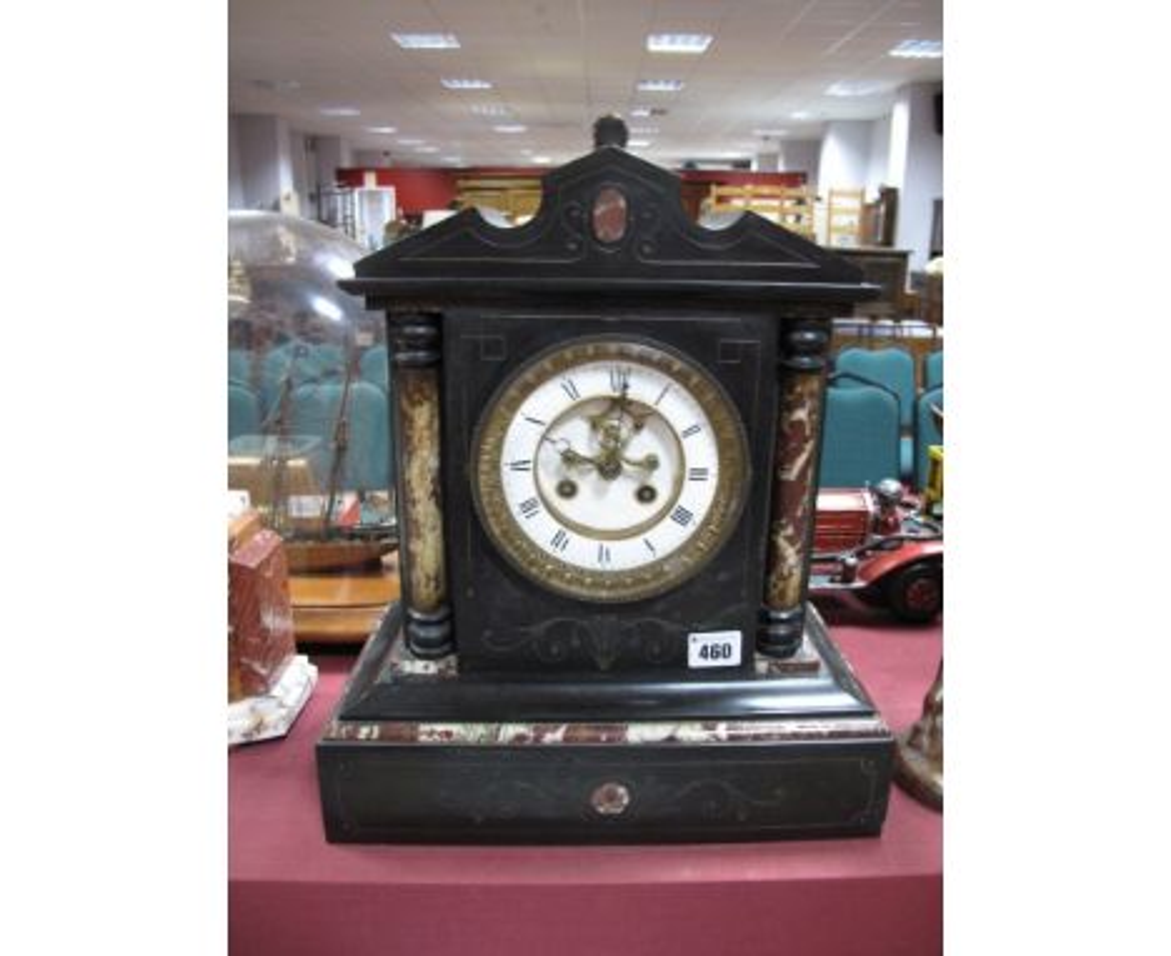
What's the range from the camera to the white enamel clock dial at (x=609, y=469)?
78.9 cm

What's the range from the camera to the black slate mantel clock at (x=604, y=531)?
79.9 cm

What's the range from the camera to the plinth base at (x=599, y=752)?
78.4 cm

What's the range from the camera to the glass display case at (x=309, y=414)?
115.4 cm

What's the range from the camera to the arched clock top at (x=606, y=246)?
75.6 cm

